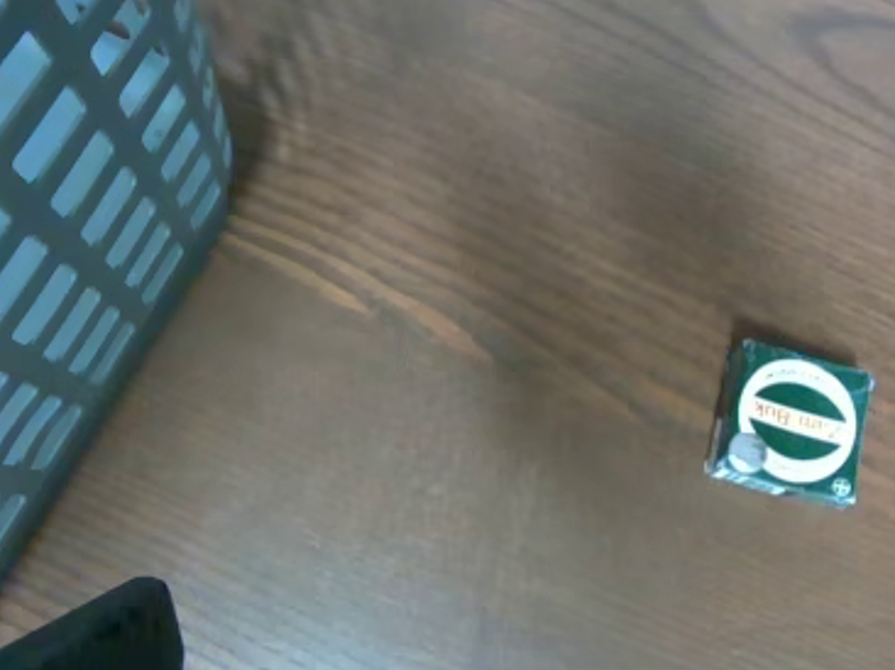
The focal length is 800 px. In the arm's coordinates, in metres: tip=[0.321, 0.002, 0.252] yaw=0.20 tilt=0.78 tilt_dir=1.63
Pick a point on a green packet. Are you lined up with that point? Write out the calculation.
Green packet: pixel (791, 402)
Where the gripper would land if it went straight down: (465, 607)
Gap right in the picture ≈ 0.140 m
Gap up in the picture ≈ 0.090 m
Picture right, in the arm's axes = (cos(yaw), sin(yaw)) = (cos(0.20), sin(0.20)) = (0.980, 0.199)
Picture up, in the arm's axes = (-sin(yaw), cos(yaw)) = (-0.199, 0.980)
Move = gap right × picture right + gap up × picture up = 0.140 × (0.980, 0.199) + 0.090 × (-0.199, 0.980) = (0.119, 0.116) m
Goal = tip + move = (0.321, 0.002) + (0.119, 0.116) = (0.440, 0.118) m
Length of the move = √(0.119² + 0.116²) = 0.166 m
Lined up (within 0.02 m)? 0.166 ≥ 0.02, so no
